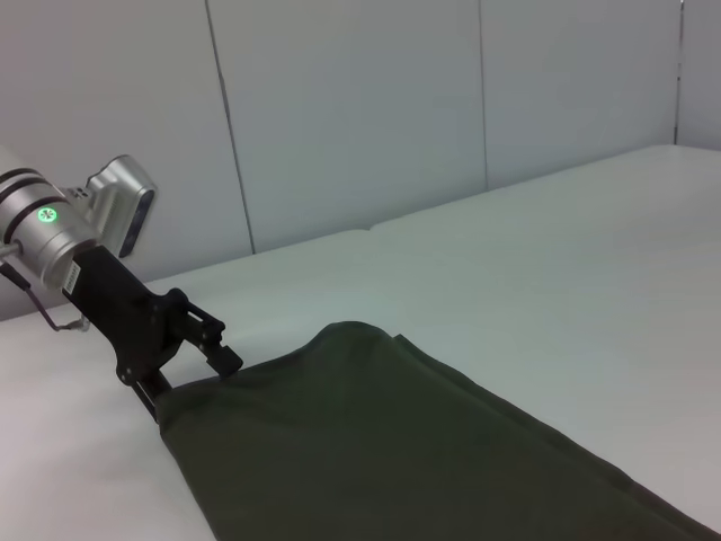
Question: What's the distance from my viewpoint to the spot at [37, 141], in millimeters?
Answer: It's about 782 mm away.

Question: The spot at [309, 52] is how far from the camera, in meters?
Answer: It's about 0.872 m away.

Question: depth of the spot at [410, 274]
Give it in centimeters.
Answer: 76.6 cm, roughly.

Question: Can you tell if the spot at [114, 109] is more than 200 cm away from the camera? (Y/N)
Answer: N

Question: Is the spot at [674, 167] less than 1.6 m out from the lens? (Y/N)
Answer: Y

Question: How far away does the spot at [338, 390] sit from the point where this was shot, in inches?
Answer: 21.1 in.

